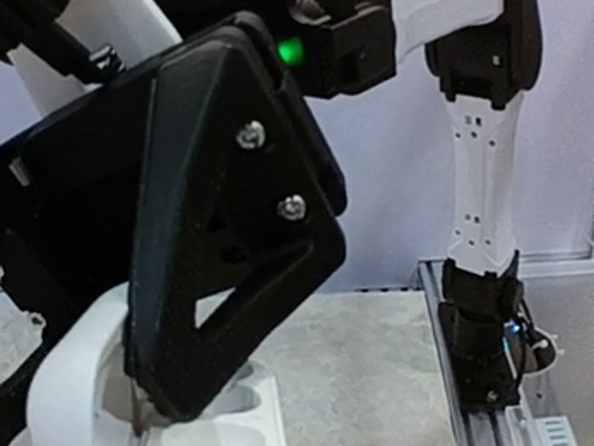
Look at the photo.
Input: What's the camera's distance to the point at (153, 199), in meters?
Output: 0.11 m
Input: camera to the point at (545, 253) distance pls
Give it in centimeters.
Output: 86 cm
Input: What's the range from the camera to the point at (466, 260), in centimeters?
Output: 59 cm
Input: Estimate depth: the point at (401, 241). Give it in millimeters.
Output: 868 mm
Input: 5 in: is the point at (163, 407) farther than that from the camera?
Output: no
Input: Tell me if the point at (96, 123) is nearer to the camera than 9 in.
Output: yes
